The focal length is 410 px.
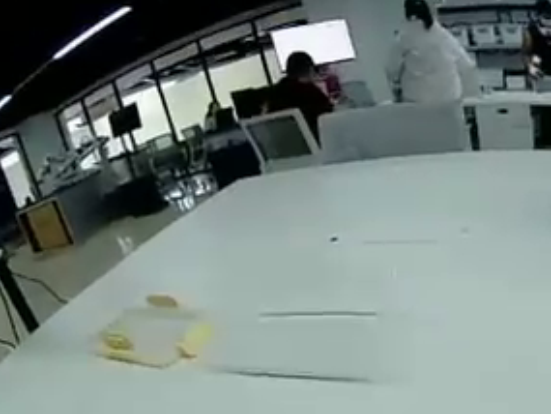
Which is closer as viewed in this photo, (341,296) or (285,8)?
(341,296)

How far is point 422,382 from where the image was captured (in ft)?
1.00

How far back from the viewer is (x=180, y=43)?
546.6 cm

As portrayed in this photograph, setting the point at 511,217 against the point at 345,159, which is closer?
the point at 511,217

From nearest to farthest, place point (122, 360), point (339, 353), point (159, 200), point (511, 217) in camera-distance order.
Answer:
point (339, 353) < point (122, 360) < point (511, 217) < point (159, 200)

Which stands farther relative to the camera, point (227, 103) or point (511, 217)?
point (227, 103)

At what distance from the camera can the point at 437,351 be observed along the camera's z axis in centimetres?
33.9

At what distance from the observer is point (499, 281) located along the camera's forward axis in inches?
16.68

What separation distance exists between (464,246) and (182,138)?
525.9 centimetres

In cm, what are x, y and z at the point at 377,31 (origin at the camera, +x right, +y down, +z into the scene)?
(117.8, -212.5, 441.9)

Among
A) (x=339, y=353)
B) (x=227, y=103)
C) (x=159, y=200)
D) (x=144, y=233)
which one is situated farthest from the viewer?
(x=227, y=103)

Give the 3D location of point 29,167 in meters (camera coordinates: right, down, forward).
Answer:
(-3.624, -0.799, 5.351)

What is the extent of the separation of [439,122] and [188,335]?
3.196ft

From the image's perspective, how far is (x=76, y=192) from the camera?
15.377ft

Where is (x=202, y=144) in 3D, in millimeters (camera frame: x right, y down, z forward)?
(-905, -813, 5057)

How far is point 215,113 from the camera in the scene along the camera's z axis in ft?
17.08

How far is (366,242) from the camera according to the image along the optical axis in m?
0.62

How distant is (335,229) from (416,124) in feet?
2.05

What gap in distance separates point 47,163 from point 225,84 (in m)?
2.69

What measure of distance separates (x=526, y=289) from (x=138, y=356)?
47.0cm

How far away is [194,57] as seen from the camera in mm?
5515

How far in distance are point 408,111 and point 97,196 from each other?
182.56 inches

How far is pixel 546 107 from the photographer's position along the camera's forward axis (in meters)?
2.50
